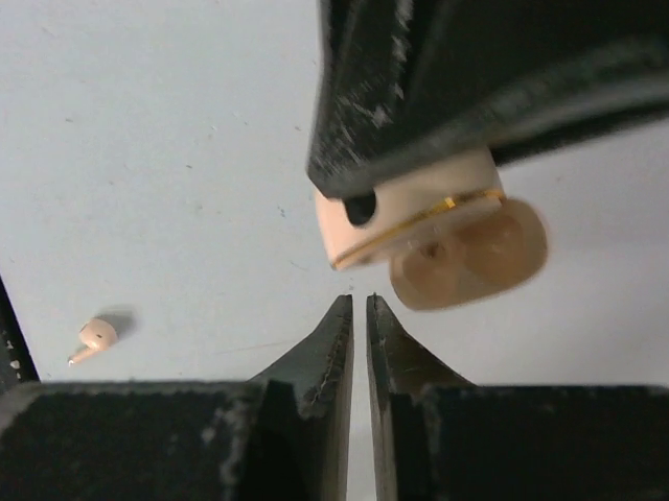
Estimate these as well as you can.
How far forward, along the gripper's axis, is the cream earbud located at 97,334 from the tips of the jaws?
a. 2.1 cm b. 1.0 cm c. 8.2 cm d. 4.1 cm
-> d
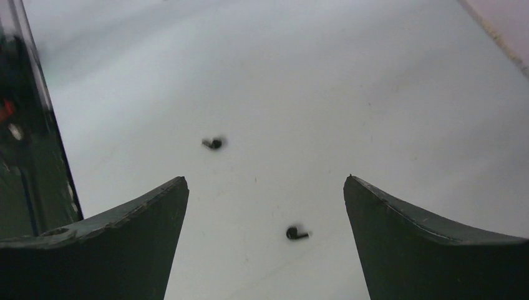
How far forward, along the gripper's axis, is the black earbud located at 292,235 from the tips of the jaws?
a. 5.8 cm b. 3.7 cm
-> a
